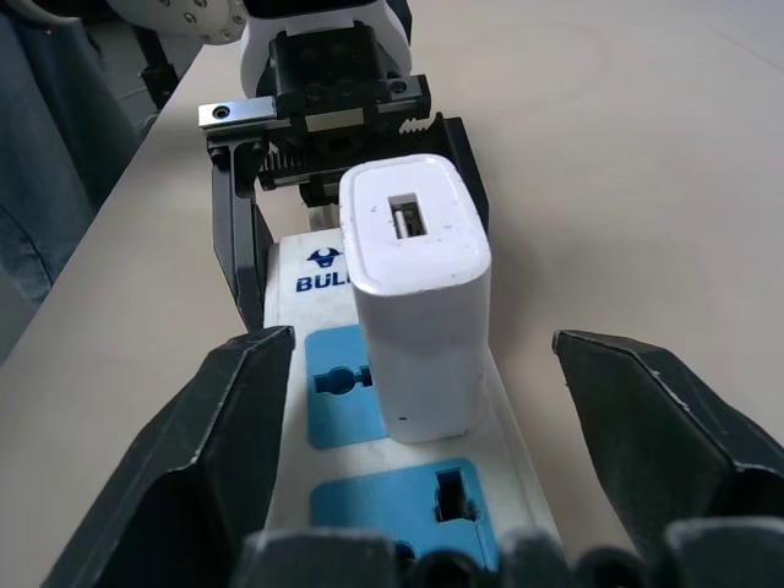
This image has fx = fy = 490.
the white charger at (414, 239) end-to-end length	0.06 metres
